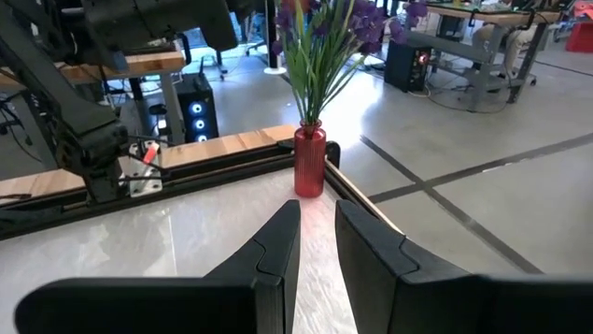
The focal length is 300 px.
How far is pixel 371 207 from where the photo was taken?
48.9 cm

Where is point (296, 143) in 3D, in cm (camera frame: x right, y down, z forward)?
(0.0, -3.6, 46.2)

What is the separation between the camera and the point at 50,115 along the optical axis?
41.6 cm

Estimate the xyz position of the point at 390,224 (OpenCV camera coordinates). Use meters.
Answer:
(0.145, 0.087, 0.466)

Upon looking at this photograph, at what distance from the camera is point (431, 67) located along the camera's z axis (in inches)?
141.26

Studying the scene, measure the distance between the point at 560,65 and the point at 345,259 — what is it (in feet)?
18.611

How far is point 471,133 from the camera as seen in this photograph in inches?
100.48

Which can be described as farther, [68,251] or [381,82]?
[381,82]

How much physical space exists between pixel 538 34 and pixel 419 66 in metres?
1.037

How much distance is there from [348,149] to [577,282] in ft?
7.742

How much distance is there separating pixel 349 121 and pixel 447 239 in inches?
59.19

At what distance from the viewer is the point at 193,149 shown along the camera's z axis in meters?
0.676

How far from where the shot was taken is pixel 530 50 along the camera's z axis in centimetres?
287.5

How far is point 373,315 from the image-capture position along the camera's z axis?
74 mm

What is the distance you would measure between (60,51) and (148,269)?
0.281 meters

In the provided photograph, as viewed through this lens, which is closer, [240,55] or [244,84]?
[244,84]

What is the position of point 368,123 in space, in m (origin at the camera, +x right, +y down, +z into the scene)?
(0.649, -0.389, 2.732)

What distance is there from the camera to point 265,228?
0.080 metres

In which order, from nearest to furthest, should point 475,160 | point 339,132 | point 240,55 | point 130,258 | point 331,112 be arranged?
point 130,258 → point 475,160 → point 339,132 → point 331,112 → point 240,55

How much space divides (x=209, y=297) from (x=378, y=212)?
47.1 cm

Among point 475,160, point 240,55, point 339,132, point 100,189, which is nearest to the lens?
point 100,189

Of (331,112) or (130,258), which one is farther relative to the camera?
(331,112)

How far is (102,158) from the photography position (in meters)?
0.447
